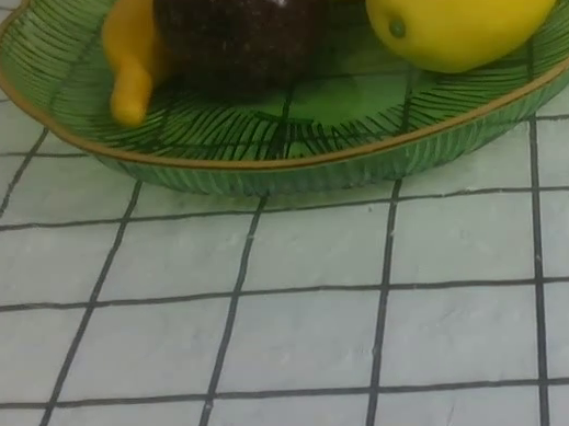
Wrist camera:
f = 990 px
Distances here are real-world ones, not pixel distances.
What distance is there between point [145, 312] and point [27, 177]?
Roughly 9.6 cm

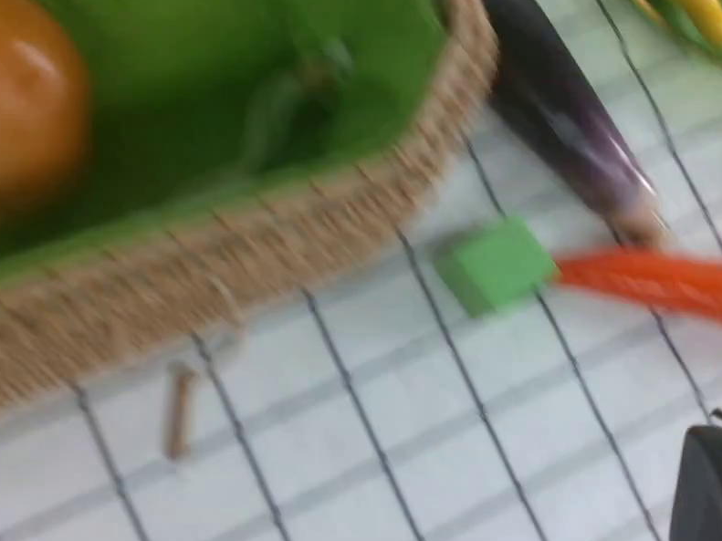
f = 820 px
What distance is there between point [448, 57] and point [691, 289]?
Roughly 17.3 cm

